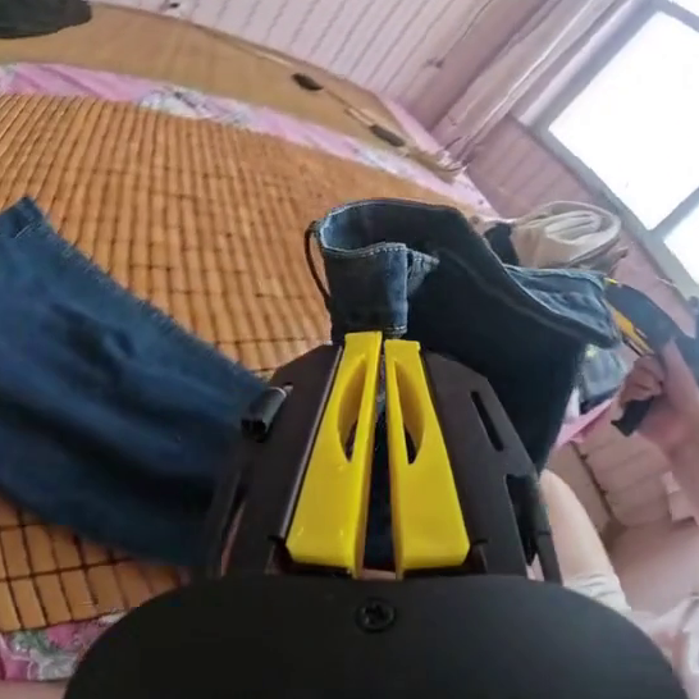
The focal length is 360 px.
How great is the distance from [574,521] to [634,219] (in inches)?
77.05

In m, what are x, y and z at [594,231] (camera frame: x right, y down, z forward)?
(0.611, -0.295, 0.737)

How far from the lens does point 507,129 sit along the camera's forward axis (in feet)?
6.477

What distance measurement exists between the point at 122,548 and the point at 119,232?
1.322 feet

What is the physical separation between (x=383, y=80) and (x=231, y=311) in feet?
7.165

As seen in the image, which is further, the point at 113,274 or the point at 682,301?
the point at 682,301

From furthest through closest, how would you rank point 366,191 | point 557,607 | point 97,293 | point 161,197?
1. point 366,191
2. point 161,197
3. point 97,293
4. point 557,607

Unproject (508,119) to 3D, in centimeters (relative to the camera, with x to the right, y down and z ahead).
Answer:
(104.1, -154.4, 195.1)

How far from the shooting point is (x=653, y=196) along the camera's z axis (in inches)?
57.87

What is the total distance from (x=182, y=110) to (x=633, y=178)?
2.275 meters

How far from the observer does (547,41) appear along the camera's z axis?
4.524 ft

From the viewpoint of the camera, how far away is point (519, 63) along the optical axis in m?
1.570

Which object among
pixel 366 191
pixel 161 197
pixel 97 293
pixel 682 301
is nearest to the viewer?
pixel 97 293

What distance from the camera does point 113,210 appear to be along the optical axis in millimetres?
451

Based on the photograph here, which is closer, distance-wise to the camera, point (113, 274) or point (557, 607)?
point (557, 607)

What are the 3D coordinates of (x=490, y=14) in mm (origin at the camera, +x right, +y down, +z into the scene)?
(818, -2072, 1502)

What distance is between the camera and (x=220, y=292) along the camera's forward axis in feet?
1.614

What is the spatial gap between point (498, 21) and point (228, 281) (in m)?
2.448

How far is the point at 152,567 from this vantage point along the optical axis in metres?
0.262

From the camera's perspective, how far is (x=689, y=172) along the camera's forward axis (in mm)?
1260

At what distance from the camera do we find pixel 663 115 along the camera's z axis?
1.262 m

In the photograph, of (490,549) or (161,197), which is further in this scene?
(161,197)

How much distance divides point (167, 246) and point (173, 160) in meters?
0.243
